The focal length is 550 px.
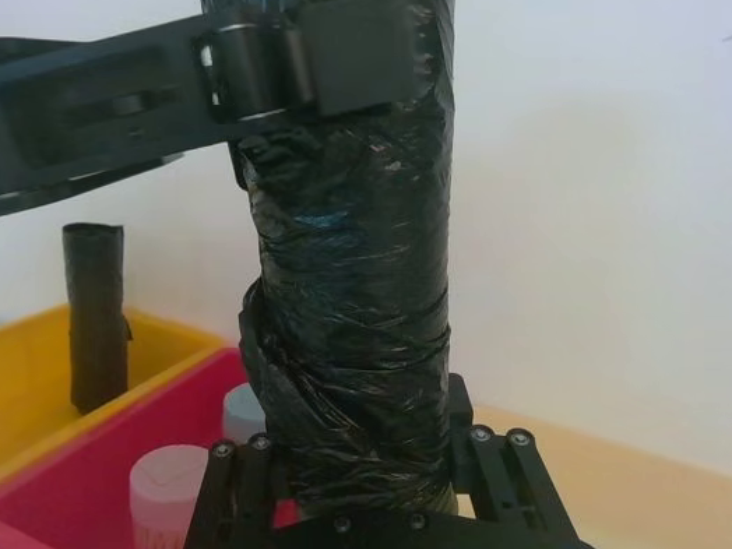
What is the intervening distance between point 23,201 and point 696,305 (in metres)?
0.384

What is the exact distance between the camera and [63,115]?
3.36 inches

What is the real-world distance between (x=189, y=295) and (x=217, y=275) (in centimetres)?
4.1

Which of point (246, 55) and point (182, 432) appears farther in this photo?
point (182, 432)

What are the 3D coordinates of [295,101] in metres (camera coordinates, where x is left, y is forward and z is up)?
(0.012, 0.095, 0.030)

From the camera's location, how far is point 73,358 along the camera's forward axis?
45.1 centimetres

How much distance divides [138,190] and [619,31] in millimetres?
400

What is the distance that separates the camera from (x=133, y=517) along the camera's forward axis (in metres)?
0.292

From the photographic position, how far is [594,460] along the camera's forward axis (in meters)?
0.388

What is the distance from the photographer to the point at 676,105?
33.4 cm

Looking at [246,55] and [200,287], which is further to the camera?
[200,287]

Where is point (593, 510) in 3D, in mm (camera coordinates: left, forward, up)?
(-162, 396, -169)

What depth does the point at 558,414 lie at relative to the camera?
41.2 cm

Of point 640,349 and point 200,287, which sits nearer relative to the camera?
point 640,349

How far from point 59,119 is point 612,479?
0.409m

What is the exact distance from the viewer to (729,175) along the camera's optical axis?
1.098ft

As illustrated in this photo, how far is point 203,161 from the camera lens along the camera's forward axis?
18.16 inches
